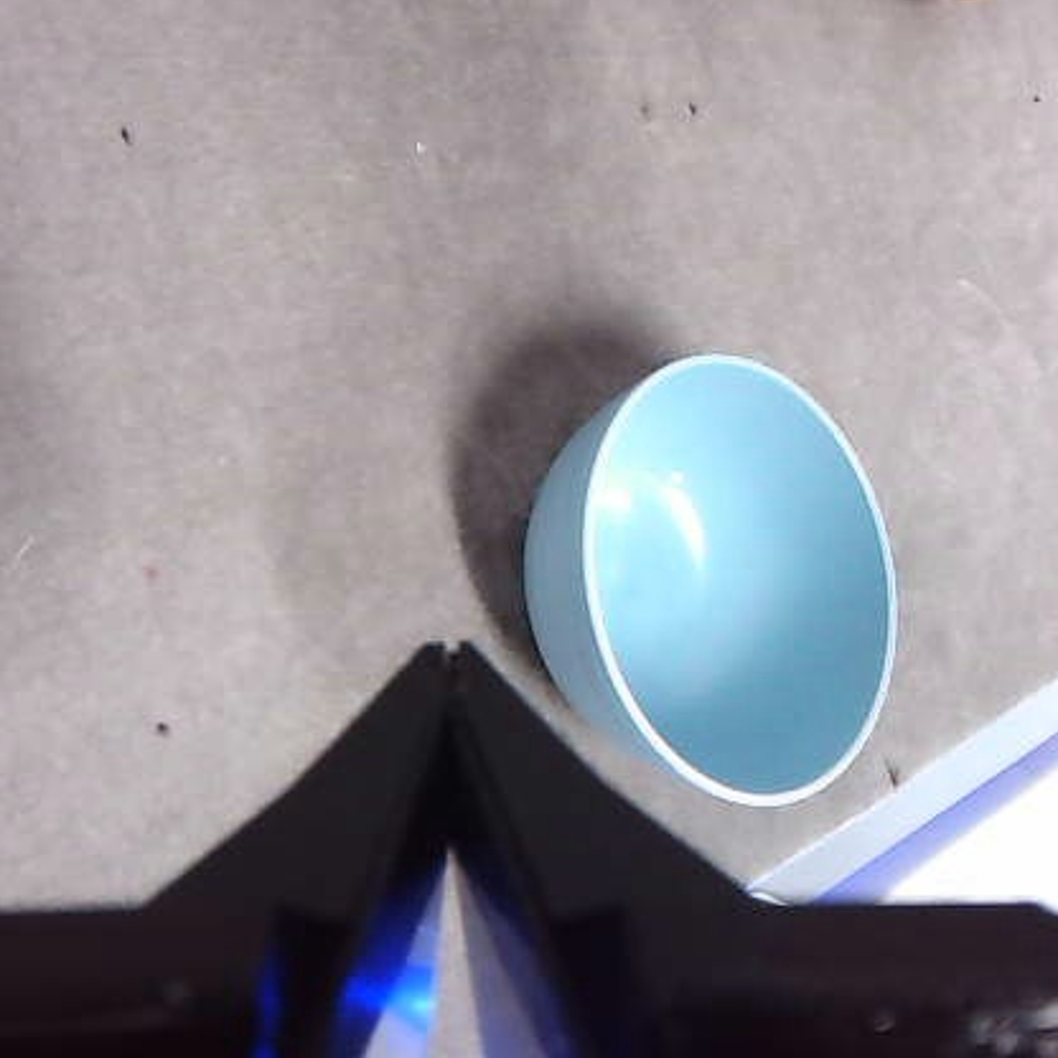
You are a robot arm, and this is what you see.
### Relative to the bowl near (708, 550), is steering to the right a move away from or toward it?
toward

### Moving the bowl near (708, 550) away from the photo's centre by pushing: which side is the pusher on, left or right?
left

